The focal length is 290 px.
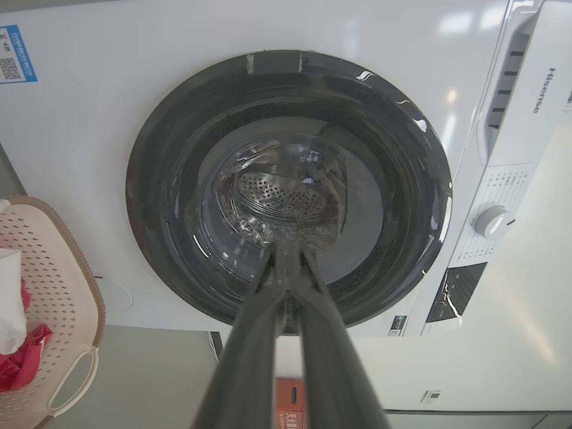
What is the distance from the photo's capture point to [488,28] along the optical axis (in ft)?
0.978

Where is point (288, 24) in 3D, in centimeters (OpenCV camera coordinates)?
(0.2, -21.3, 31.6)

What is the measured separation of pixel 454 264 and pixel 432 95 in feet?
0.987

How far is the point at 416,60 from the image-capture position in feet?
1.057

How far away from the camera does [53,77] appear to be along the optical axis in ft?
1.216

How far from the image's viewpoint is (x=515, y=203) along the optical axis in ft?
1.392

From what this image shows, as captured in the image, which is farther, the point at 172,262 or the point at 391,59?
the point at 172,262

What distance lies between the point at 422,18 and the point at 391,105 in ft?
0.305

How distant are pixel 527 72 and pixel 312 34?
25.5cm

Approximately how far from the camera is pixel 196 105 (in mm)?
359

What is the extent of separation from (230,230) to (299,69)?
0.956 ft

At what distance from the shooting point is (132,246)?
0.520 metres

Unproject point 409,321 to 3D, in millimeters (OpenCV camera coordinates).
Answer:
(250, 218, 593)

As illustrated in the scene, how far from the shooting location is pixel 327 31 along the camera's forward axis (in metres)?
0.315

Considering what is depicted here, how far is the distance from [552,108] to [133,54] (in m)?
0.524

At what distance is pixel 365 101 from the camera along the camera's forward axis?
1.090 feet

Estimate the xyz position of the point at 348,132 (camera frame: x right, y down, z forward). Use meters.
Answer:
(0.079, -0.105, 0.367)

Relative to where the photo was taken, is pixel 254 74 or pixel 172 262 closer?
pixel 254 74

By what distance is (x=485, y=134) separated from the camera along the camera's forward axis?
36.6 centimetres

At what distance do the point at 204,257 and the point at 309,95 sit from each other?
311mm

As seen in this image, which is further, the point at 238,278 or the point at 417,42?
the point at 238,278
